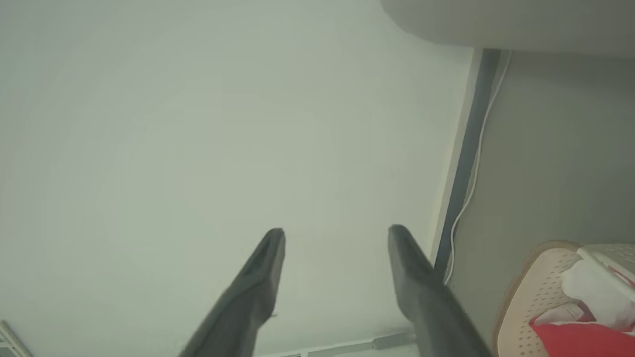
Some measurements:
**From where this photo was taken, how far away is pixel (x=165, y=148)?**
62.7 centimetres

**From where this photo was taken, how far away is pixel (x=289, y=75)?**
61.2 centimetres

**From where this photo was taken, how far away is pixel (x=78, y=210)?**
64.5 centimetres

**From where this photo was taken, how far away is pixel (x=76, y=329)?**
75.7 centimetres

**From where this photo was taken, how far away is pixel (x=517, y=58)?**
58.1 centimetres

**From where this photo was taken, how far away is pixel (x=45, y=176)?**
61.0 centimetres

